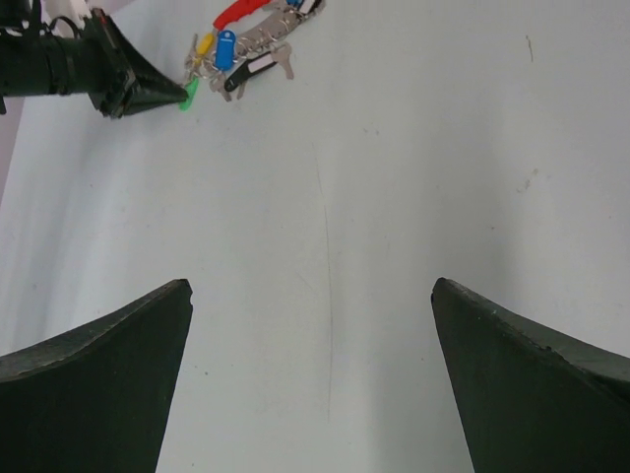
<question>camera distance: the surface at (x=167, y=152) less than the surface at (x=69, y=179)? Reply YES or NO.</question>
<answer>YES</answer>
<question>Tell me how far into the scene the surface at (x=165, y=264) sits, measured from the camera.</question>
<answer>roughly 49.4 cm</answer>
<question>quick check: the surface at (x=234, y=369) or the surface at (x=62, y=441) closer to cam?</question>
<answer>the surface at (x=62, y=441)</answer>
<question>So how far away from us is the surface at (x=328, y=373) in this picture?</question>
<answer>roughly 36.0 cm</answer>
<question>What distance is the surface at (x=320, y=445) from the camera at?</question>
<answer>roughly 34.9 cm</answer>
